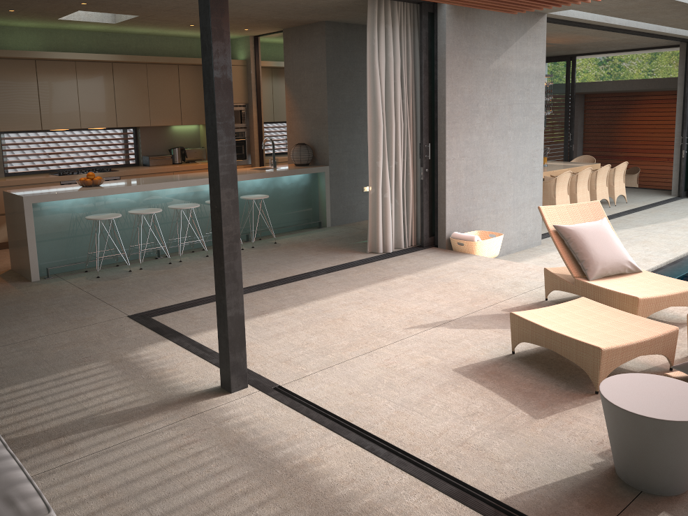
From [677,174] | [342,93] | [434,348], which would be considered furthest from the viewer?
[677,174]

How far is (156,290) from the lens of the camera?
6.06 metres

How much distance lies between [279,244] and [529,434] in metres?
5.12

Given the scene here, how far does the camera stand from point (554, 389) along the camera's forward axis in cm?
381

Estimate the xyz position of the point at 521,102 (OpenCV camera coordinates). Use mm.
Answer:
(2394, -2098, 8192)

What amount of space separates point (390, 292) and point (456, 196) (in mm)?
2228

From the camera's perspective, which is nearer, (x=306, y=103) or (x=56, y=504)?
(x=56, y=504)

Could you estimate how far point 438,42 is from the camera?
278 inches

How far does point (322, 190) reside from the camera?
29.6 feet

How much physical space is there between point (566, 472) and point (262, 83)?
8948 mm

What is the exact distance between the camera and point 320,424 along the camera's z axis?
11.3 ft

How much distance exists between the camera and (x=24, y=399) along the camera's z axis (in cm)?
381

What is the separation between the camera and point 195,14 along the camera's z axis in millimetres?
7620

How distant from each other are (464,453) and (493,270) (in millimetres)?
3624

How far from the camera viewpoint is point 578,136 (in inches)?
746

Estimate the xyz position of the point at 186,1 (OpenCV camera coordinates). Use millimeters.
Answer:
(-1785, -2891, 6756)

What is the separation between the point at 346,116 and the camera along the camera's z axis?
29.5 ft

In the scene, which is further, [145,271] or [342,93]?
[342,93]

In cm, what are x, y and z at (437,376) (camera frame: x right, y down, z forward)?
(60, 76, 403)

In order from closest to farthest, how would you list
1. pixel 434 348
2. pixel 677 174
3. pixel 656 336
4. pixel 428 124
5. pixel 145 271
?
pixel 656 336
pixel 434 348
pixel 145 271
pixel 428 124
pixel 677 174

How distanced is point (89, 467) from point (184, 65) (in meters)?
7.75

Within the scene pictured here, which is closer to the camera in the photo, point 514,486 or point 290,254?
point 514,486

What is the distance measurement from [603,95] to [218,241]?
17742 mm
